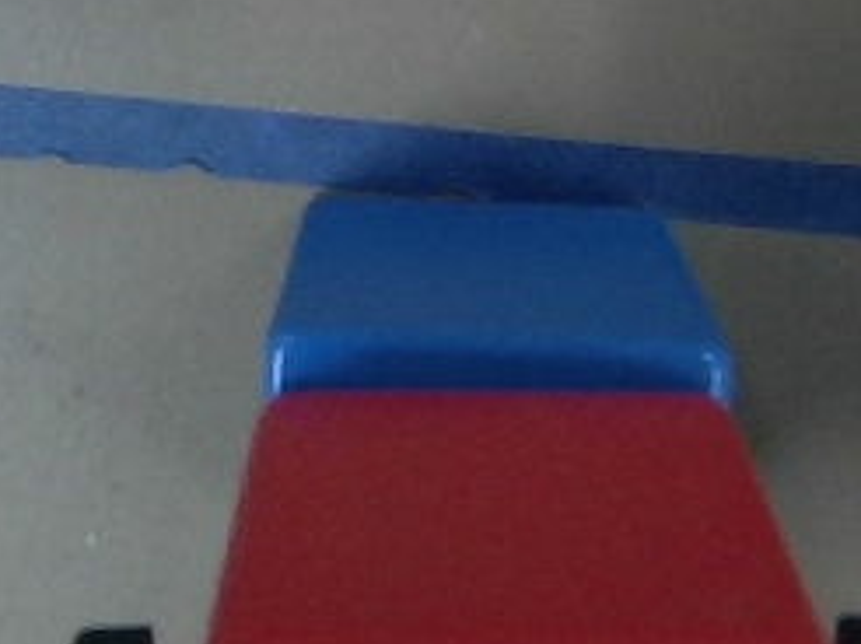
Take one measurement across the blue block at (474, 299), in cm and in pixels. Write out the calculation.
Actual size ≈ 4.8 cm
Endpoints: (282, 296), (705, 303)
Apparent size = √((705 - 282)² + (303 - 296)²) = 423 px
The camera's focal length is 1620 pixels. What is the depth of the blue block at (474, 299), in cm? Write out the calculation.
Distance from the camera = focal length · actual size / apparent size = 1620 · 4.8 / 423 = 18.4 cm
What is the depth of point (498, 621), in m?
0.129
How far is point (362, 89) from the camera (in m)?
0.213
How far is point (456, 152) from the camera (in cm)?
21.4
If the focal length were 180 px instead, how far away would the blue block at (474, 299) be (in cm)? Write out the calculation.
Distance from the camera = focal length · actual size / apparent size = 180 · 4.8 / 423 = 2.0 cm
